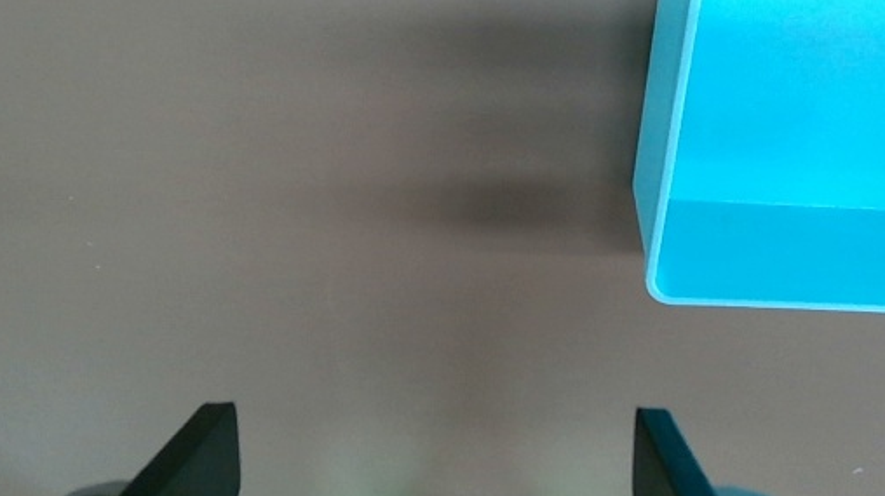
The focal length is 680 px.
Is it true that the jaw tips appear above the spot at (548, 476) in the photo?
yes
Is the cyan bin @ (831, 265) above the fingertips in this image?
yes
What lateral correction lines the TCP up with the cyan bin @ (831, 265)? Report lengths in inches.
right: 7.7 inches
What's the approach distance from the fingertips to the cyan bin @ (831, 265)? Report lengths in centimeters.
18.9 centimeters
